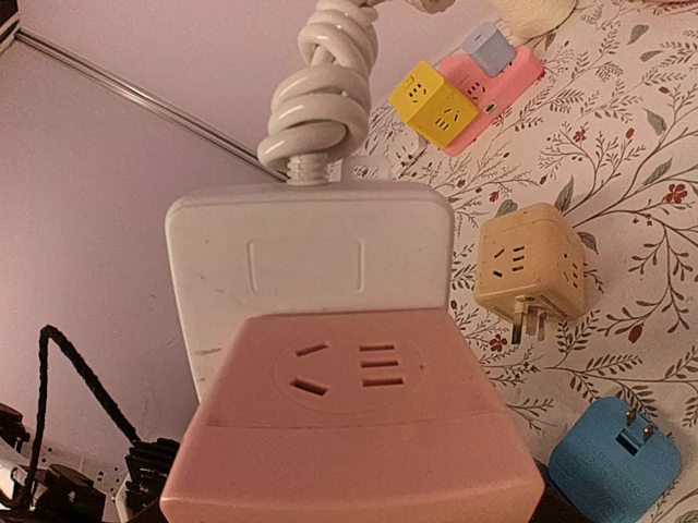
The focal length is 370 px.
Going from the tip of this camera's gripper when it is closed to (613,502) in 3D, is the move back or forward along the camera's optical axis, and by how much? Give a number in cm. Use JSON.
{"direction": "forward", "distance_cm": 2.8}

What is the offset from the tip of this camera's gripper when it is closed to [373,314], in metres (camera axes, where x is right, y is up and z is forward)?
(0.004, 0.038, 0.004)

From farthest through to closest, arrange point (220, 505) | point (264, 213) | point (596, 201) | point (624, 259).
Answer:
point (596, 201) > point (624, 259) > point (264, 213) > point (220, 505)

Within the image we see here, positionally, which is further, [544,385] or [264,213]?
[544,385]

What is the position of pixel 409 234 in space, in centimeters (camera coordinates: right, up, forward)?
(1.5, 0.6, 9.3)

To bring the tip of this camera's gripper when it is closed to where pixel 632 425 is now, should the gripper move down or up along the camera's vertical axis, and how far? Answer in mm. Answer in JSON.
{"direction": "down", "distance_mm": 30}

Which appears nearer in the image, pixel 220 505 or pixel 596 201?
pixel 220 505

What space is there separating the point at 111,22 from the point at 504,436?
975 mm

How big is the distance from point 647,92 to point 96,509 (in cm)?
53.8

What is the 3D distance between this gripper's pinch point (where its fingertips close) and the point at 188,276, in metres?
0.066

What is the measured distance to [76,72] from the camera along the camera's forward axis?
0.714 metres

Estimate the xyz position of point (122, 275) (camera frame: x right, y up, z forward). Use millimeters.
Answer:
(-513, -35, 727)

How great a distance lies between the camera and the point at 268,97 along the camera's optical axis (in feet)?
2.491

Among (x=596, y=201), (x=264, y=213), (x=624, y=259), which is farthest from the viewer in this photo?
(x=596, y=201)

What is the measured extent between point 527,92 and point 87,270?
2.834ft

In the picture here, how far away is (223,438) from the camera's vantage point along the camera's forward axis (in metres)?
0.055

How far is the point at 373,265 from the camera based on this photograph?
95 mm

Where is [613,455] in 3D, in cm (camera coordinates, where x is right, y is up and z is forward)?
(13.0, -9.8, 13.5)

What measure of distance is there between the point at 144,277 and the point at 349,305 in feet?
2.657

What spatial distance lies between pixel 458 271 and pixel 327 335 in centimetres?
25.1

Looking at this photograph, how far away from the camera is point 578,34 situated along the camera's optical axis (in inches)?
11.50

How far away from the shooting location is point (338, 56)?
0.317 ft

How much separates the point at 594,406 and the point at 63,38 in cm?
119.8

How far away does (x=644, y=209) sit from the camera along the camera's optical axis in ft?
0.619

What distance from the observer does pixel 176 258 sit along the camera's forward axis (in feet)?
0.304

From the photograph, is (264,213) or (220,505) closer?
(220,505)

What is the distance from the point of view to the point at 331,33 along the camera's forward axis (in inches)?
3.76
